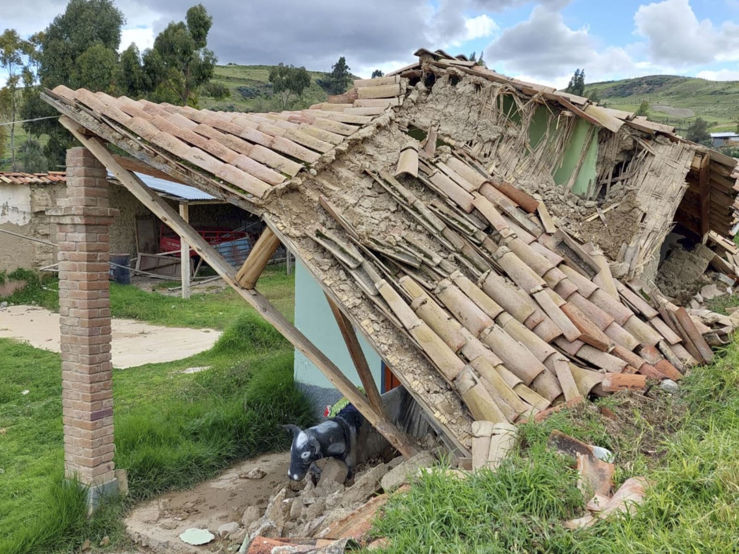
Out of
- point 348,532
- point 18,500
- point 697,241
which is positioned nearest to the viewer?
point 348,532

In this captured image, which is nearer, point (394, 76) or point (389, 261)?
point (389, 261)

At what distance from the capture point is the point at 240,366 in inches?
372

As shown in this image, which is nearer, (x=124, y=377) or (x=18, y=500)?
(x=18, y=500)

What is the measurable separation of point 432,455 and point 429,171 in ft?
8.64

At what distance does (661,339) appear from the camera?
14.8 ft

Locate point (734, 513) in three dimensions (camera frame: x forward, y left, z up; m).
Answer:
(2.52, -1.63, -1.06)

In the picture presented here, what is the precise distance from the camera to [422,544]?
2.71 metres

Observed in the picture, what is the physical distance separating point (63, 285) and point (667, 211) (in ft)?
19.2

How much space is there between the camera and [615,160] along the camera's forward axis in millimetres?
5815

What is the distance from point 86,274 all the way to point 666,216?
5546 mm

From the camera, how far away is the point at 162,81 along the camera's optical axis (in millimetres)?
22179

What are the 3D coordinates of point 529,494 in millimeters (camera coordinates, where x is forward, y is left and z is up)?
(2831, -793, -1078)

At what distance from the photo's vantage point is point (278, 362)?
8904mm

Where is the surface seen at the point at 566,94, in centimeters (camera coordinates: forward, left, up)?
(594, -205, 191)

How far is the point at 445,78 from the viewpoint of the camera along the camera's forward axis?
6.54m

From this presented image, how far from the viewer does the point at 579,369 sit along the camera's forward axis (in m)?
4.05

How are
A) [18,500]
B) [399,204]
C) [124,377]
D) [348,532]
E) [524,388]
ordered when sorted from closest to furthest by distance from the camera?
1. [348,532]
2. [524,388]
3. [399,204]
4. [18,500]
5. [124,377]

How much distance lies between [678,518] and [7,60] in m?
36.4

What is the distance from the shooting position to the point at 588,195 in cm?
596

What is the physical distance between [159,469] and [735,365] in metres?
5.62

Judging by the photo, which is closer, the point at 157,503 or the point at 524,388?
the point at 524,388

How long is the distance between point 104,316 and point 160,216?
1.39m
